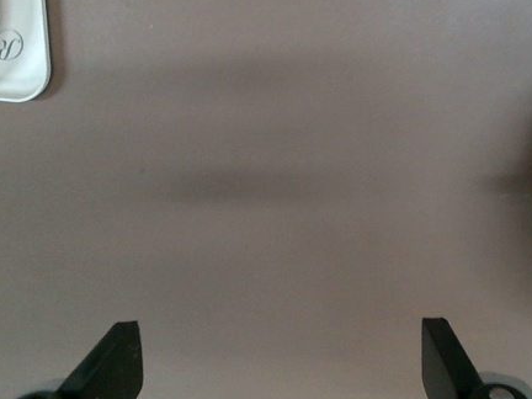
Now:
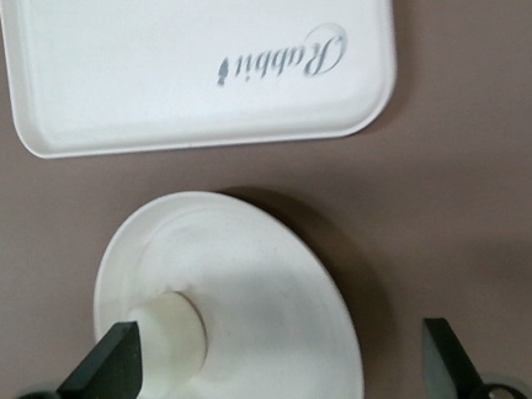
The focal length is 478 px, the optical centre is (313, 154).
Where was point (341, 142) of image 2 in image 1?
[23, 102]
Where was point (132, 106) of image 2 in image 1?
out of view
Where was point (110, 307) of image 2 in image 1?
out of view
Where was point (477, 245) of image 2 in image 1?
[96, 168]
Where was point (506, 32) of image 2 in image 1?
[110, 58]
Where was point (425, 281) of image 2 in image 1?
[70, 185]
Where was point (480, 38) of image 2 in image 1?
[97, 58]
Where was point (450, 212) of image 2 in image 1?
[82, 149]
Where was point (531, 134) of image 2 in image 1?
[121, 114]
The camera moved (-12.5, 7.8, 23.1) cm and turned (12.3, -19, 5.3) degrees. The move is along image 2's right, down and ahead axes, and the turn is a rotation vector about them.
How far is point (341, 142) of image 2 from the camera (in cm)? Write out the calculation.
In image 1: (23, 102)
Lens distortion: small
With the camera's turn undone = (23, 102) rotated by (-12.3, 19, -5.3) degrees = (210, 223)
Disparity in x = 210 − 341 = -131 px
Pixels from centre = 210 − 313 = -103 px
Depth = (focal length × move right − pixels from centre × move ahead) ÷ disparity = (478 × (-12.5) − (-103) × 23.1) ÷ (-131) = (-5975 − (-2379.3)) ÷ (-131) = -3595.7 ÷ (-131) = 27.4 cm
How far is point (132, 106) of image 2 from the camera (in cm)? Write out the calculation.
In image 1: out of view, so can't triangulate
Depth ≈ 32.5 cm
